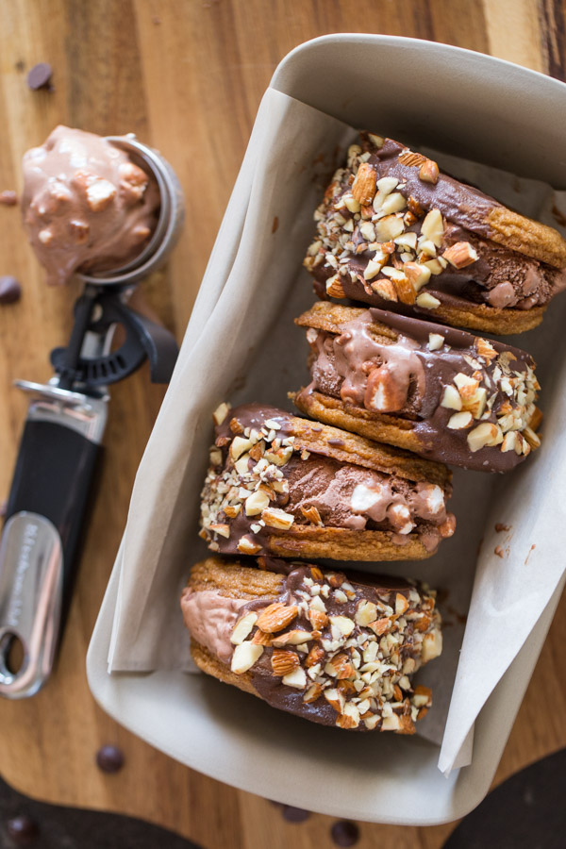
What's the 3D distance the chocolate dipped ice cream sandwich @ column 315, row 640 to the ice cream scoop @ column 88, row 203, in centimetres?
It's about 17.5 centimetres.

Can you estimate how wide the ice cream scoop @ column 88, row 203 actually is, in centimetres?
Around 5.2 centimetres across.

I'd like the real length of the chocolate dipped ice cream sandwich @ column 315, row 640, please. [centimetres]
I'd say 8.1 centimetres.

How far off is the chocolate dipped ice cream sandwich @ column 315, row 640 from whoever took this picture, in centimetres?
It's 36.2 centimetres away.

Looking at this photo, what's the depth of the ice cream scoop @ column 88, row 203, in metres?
Close to 0.401 metres.

